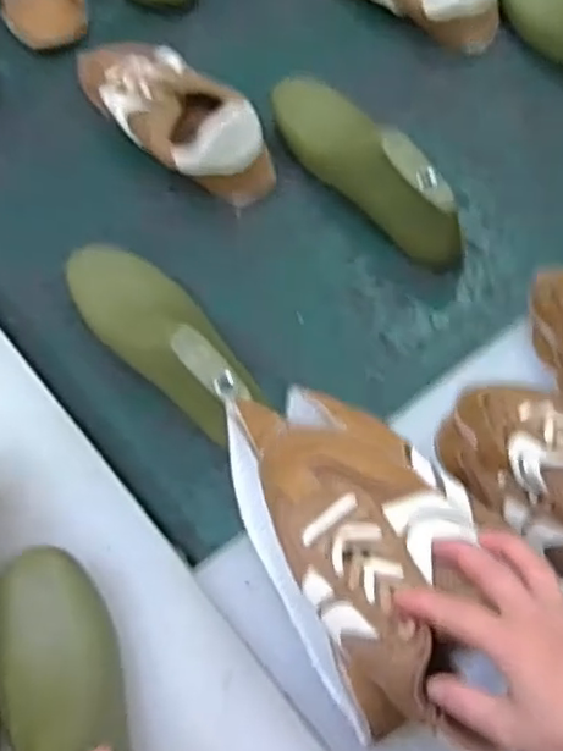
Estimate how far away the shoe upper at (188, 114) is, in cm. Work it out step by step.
Endpoints: (78, 55), (275, 183)
True size ~ 22.9 cm
Size in the image = sqrt((275 - 78)**2 + (183 - 55)**2) = 235 px
Focal length ~ 790 px
Distance = focal length * true size / size in the image = 790 * 22.9 / 235 = 77.0 cm
